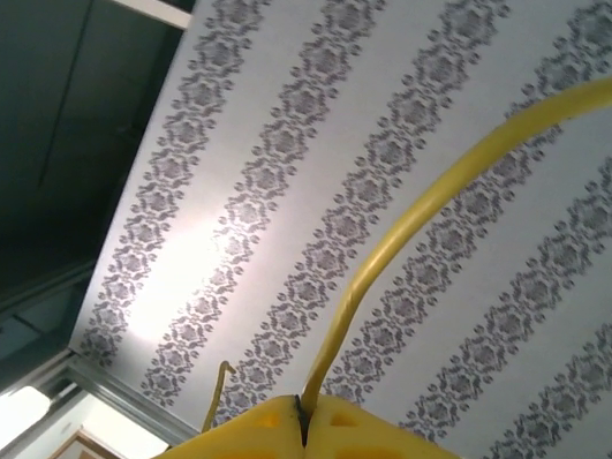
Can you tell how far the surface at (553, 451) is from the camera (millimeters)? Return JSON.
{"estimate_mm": 663}
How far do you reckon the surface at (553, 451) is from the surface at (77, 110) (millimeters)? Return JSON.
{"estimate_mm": 3573}
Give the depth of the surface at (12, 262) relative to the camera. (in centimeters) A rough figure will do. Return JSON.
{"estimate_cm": 351}
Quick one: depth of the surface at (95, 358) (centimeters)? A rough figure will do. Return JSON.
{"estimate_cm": 81}
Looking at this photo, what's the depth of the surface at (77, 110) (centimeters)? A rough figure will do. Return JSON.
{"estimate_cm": 333}
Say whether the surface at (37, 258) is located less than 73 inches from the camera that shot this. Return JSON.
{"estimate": false}
